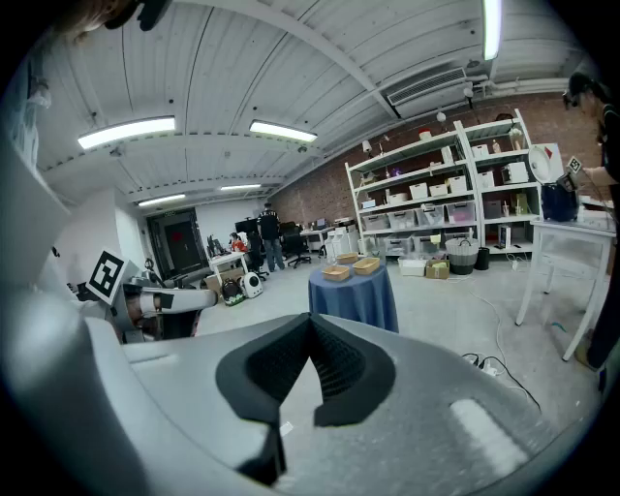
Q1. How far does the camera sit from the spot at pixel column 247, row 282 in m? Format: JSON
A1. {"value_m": 2.25}

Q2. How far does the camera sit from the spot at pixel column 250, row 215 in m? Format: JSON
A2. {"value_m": 5.68}

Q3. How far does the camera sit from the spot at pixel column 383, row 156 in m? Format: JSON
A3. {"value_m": 2.04}

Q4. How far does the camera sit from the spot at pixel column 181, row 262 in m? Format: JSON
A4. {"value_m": 4.32}

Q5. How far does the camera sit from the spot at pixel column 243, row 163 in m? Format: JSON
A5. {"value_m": 3.26}

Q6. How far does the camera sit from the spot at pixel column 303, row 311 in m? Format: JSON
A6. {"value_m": 1.68}

